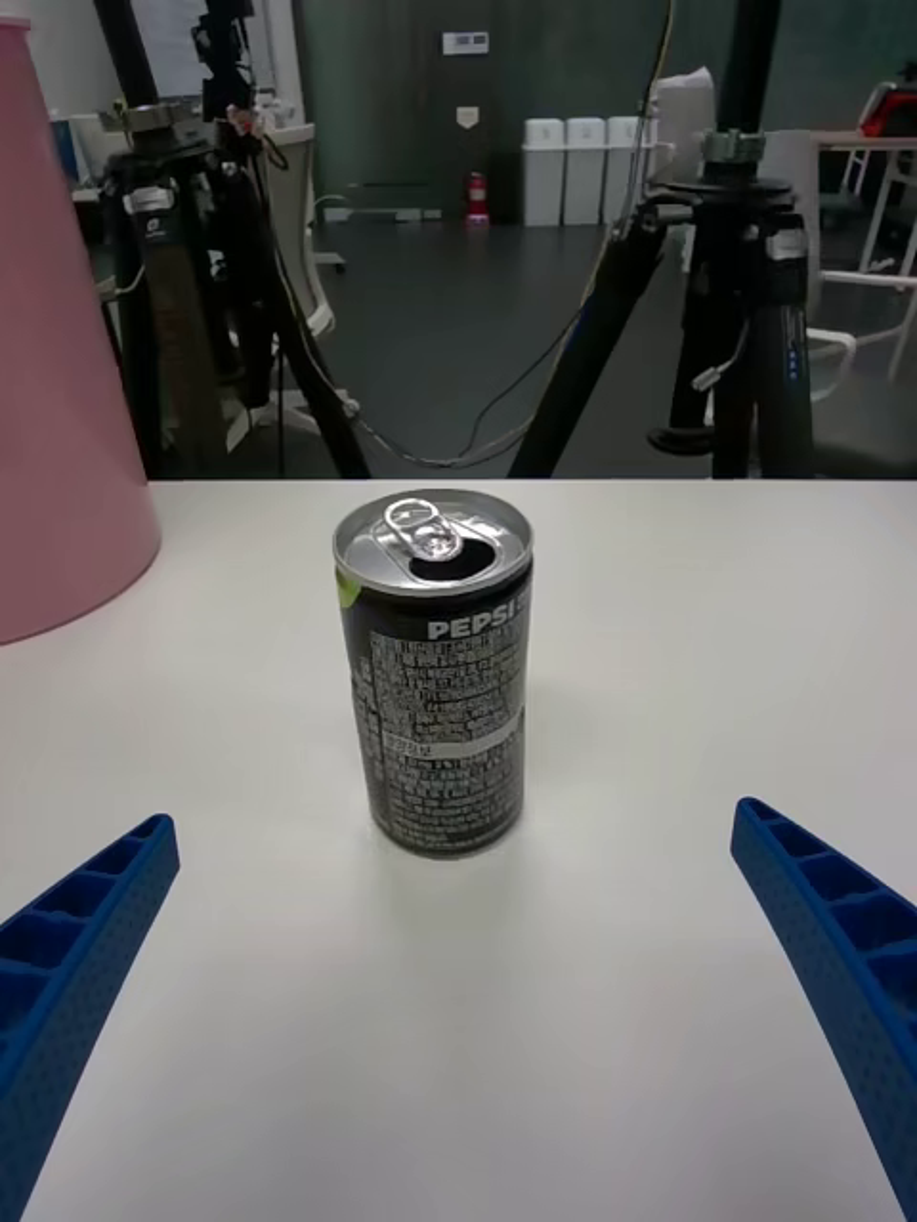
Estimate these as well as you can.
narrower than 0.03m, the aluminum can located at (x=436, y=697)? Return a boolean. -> False
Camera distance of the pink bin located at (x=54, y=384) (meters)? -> 0.298
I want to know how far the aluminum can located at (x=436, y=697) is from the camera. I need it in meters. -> 0.195
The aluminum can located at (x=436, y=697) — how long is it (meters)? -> 0.114
